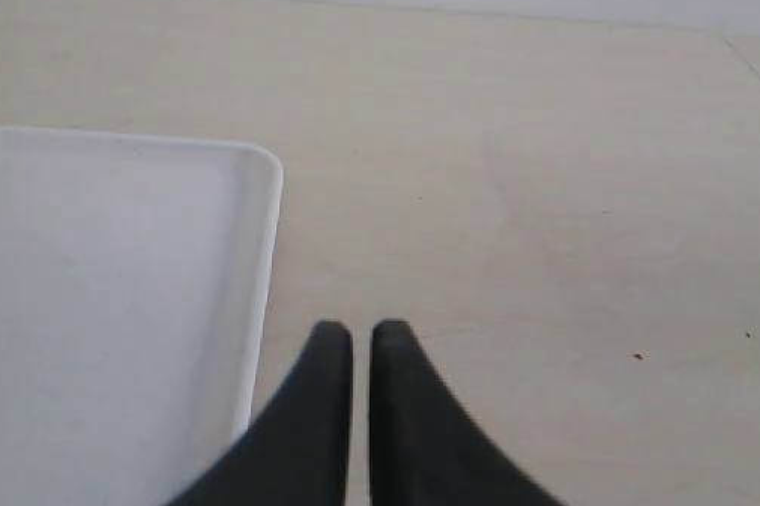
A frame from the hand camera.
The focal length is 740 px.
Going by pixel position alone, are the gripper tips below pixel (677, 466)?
no
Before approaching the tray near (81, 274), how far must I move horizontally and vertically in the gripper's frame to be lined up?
13.3 cm to the left, then 9.5 cm down
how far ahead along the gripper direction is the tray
21.2 cm
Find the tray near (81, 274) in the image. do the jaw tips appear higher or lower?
lower
